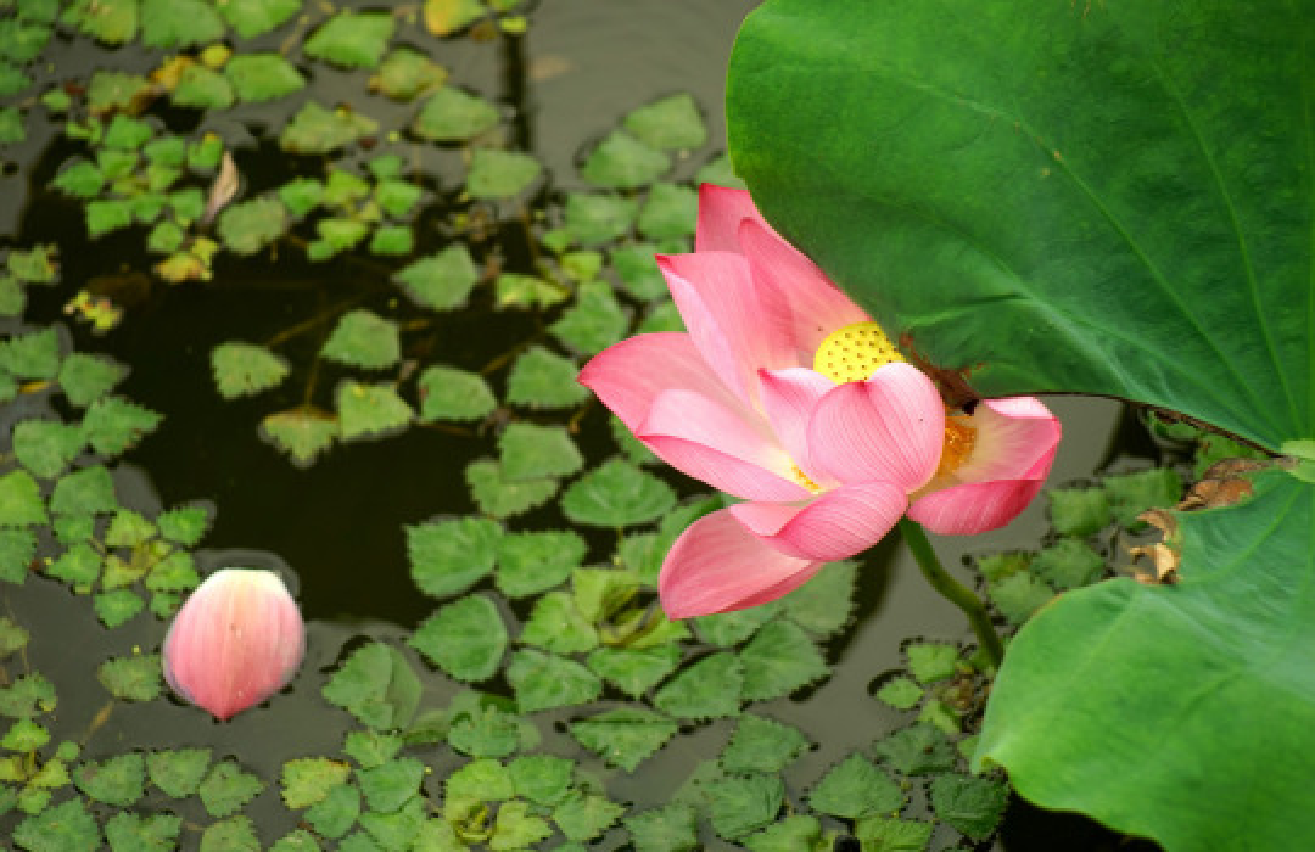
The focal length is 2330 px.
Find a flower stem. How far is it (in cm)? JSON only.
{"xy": [953, 590], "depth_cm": 86.8}
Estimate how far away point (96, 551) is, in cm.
100.4
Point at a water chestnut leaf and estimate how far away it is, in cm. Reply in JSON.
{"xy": [617, 497], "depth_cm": 99.8}
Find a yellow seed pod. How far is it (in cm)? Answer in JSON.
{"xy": [855, 354], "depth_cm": 83.2}
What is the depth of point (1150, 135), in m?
0.769
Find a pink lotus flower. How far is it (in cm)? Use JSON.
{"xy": [799, 419], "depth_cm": 77.9}
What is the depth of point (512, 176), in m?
1.118
